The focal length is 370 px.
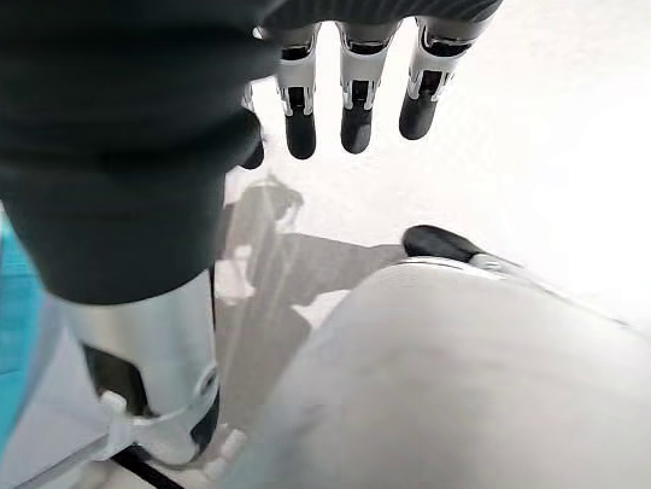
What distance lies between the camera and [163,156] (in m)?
0.053

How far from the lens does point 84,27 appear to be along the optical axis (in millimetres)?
41

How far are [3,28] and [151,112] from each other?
16 millimetres

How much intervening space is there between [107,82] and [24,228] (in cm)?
2.8

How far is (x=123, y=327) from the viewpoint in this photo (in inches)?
2.64

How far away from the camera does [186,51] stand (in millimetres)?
46

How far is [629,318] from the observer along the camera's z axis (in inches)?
21.27

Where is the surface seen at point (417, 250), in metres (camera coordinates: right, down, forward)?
(0.151, 0.011, 0.606)

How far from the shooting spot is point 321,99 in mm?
687

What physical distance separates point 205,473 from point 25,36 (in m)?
0.983

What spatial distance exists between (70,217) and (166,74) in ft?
0.081

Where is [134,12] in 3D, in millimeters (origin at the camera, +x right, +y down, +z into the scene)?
(-21, -26, 41)

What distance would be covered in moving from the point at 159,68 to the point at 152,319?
43 mm

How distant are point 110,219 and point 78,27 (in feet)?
0.081

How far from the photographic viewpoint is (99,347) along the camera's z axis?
0.229 ft

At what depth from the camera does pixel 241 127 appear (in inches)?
2.39

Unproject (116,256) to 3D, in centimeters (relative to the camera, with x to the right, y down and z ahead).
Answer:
(-3.2, 0.2, 5.9)

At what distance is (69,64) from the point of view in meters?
0.042
